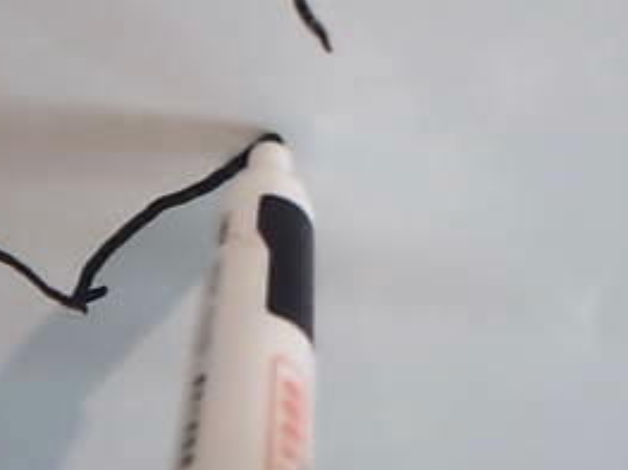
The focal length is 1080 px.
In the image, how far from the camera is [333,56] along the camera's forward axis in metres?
0.172

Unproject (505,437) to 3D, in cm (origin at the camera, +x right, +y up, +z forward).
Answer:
(3.2, -3.4, 18.7)

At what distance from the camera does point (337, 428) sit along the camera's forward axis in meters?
0.199

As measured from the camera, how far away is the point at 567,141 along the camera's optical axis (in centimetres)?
16.3

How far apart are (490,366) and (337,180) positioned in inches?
1.57

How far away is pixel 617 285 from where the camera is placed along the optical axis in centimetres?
16.9

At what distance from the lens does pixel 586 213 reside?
16.7 cm

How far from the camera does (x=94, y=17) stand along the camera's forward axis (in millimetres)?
185

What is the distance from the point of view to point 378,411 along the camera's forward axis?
19.5cm

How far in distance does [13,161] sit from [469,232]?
8.7cm

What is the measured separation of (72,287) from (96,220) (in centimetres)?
1.6

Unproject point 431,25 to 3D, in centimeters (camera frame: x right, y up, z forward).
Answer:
(1.8, 3.2, 16.4)

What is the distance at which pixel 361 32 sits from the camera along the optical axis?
6.64 inches

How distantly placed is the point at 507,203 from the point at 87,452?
10.5cm

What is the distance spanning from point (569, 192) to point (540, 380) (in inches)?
1.32

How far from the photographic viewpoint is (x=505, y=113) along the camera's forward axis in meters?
0.165

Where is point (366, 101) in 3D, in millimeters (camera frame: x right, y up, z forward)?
(8, 21, 173)

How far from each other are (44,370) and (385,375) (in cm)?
7.2
